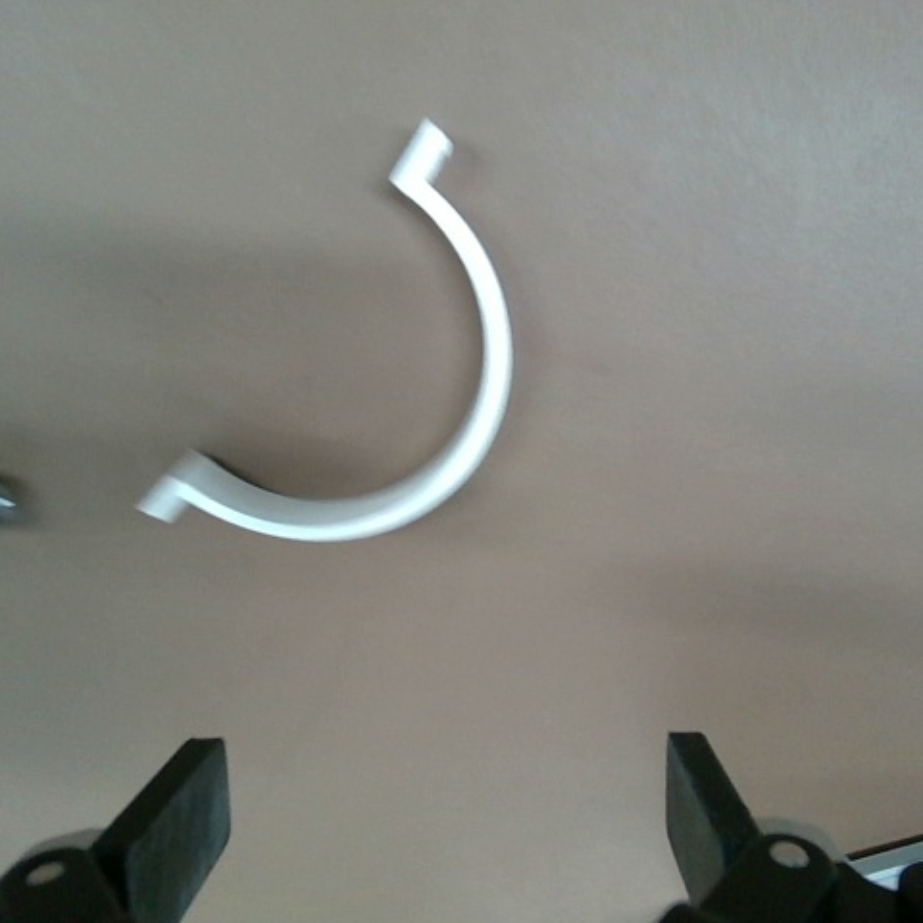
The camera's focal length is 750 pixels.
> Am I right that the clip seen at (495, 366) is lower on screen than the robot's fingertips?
no
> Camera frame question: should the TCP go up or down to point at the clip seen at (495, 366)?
up
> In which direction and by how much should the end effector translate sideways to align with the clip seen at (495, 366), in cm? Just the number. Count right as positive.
0.9
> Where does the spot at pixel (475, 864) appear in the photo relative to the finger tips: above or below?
below
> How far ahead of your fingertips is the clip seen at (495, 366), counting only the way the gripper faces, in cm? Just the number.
14.5
